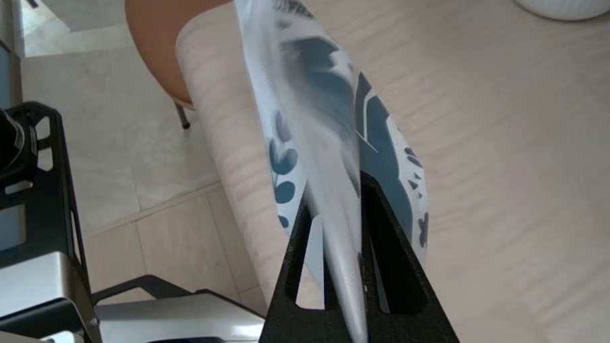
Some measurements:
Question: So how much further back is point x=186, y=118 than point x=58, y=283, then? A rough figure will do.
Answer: 0.93 m

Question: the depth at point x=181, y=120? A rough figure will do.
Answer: 1.34 m

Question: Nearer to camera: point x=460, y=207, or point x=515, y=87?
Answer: point x=460, y=207

